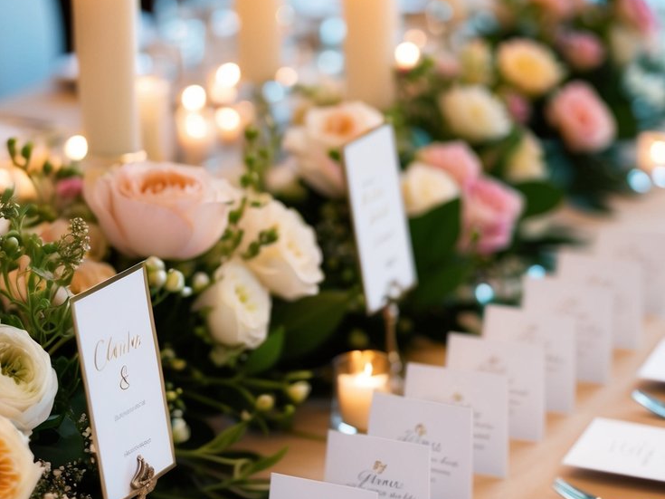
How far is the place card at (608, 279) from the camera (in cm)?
182.3
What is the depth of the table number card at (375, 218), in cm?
165.1
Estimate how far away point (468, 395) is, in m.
1.484
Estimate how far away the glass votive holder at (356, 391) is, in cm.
155.4
